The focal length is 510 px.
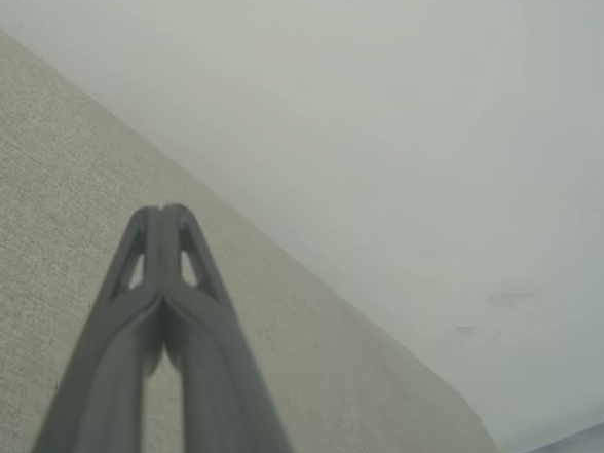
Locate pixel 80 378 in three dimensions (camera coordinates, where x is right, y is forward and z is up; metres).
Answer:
(-0.028, 0.063, -0.020)

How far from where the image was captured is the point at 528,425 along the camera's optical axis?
120.4 centimetres

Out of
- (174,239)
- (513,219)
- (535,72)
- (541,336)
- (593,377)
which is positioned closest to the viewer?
(174,239)

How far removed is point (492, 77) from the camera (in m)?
0.646

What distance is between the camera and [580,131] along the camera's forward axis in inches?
28.50

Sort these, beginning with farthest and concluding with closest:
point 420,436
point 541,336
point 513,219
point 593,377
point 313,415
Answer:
point 593,377 → point 541,336 → point 513,219 → point 420,436 → point 313,415

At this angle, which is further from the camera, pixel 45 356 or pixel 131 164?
pixel 131 164

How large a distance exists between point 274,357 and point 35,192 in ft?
0.617

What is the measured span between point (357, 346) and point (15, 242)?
33.2cm

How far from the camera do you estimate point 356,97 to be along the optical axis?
623mm

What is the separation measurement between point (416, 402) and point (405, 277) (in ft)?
1.122

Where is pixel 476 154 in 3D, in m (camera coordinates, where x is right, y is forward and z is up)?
(0.223, 0.714, 0.096)

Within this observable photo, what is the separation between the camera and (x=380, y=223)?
29.92 inches

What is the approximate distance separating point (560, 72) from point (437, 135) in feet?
0.505

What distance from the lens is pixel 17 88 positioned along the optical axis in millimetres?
296

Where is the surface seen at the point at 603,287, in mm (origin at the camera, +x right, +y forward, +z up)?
(481, 939, -95)

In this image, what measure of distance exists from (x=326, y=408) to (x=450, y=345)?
66.3 centimetres

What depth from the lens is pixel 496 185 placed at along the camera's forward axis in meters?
0.754

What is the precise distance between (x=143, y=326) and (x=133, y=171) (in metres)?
0.297

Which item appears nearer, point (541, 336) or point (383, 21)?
point (383, 21)

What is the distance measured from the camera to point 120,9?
0.498 m

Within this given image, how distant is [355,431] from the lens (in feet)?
1.245
